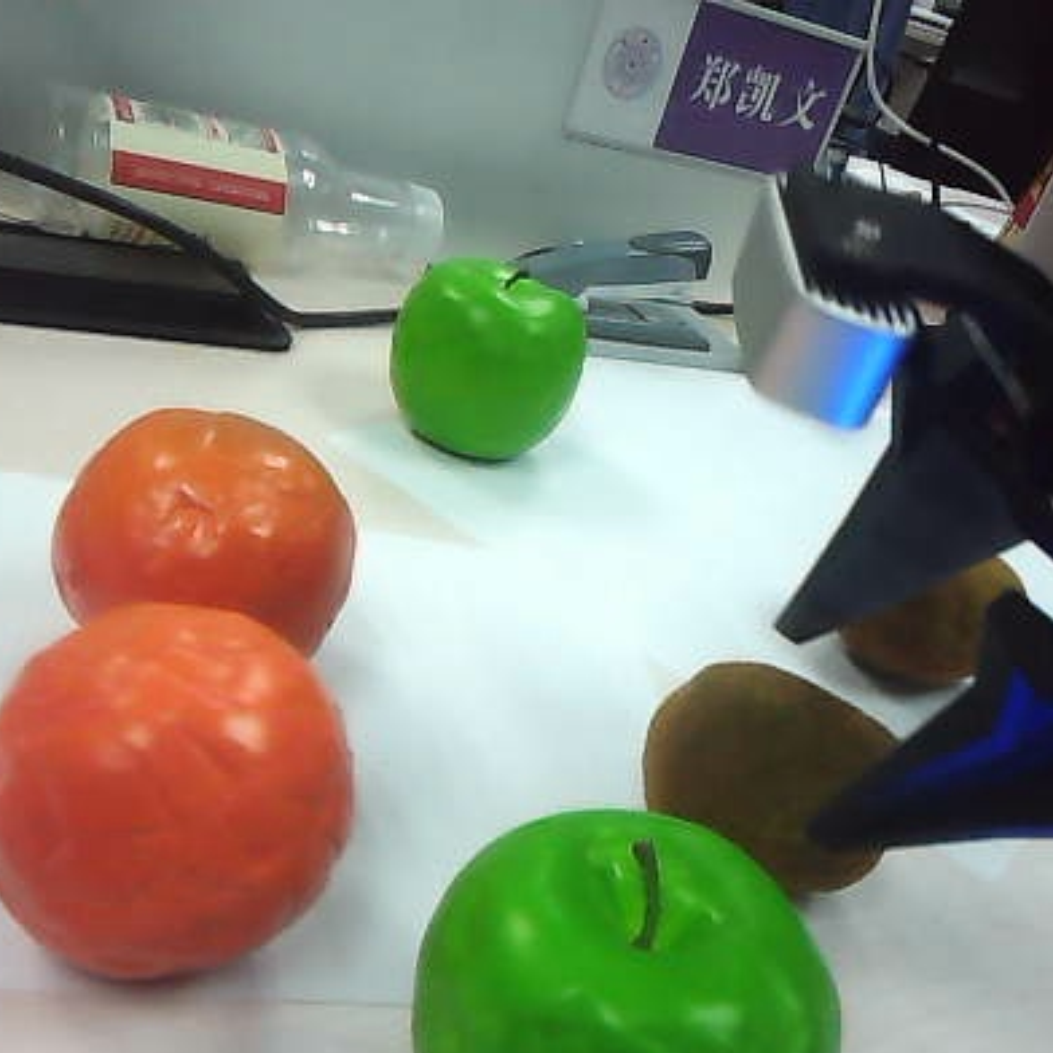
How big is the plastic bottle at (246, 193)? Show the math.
Actual size ≈ 20.0 cm
Endpoints: (51, 145), (439, 242)
Apparent size = √((439 − 51)² + (242 − 145)²) = 400 px
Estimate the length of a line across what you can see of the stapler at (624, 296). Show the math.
Actual size ≈ 6.3 cm
Endpoints: (618, 240), (632, 357)
Apparent size = √((632 − 618)² + (357 − 240)²) = 118 px
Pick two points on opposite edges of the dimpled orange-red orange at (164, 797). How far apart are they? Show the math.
Actual size ≈ 7.2 cm
Endpoints: (64, 639), (257, 944)
Apparent size = √((257 − 64)² + (944 − 639)²) = 361 px
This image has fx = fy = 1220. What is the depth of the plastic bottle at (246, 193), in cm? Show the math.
Depth = focal length × actual size ÷ apparent size = 1220 × 20.0 ÷ 400 = 61.0 cm
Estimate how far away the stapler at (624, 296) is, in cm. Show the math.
Depth = focal length × actual size ÷ apparent size = 1220 × 6.3 ÷ 118 = 65.1 cm
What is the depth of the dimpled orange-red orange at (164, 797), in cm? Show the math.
Depth = focal length × actual size ÷ apparent size = 1220 × 7.2 ÷ 361 = 24.3 cm
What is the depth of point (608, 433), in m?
0.58
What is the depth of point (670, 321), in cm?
70.3
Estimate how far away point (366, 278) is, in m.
0.66
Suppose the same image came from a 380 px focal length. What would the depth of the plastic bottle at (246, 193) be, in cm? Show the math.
Depth = focal length × actual size ÷ apparent size = 380 × 20.0 ÷ 400 = 19.0 cm
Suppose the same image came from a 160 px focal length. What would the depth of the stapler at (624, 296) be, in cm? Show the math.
Depth = focal length × actual size ÷ apparent size = 160 × 6.3 ÷ 118 = 8.5 cm
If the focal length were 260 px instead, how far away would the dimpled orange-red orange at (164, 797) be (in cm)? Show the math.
Depth = focal length × actual size ÷ apparent size = 260 × 7.2 ÷ 361 = 5.2 cm
